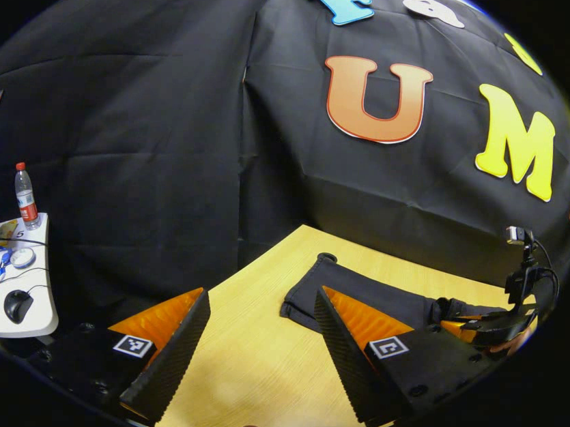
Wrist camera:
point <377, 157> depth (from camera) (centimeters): 51
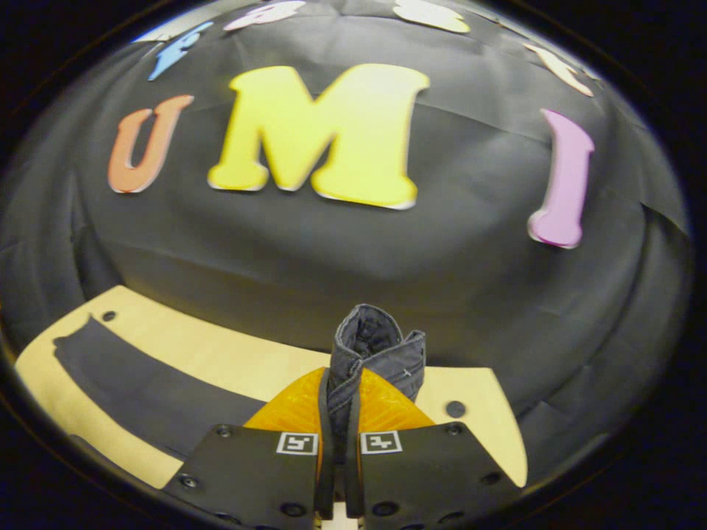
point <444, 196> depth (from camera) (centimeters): 32
